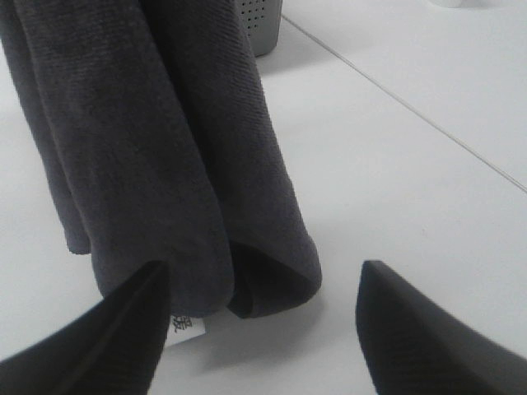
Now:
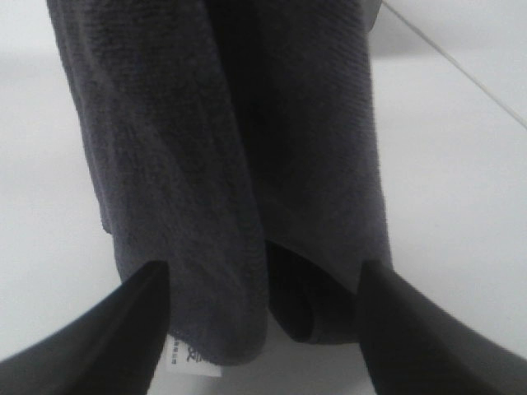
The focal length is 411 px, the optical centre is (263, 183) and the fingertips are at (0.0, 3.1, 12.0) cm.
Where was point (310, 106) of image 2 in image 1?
[221, 120]
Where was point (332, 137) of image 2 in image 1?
[239, 139]
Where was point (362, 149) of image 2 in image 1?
[262, 145]
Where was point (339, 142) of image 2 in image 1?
[246, 143]
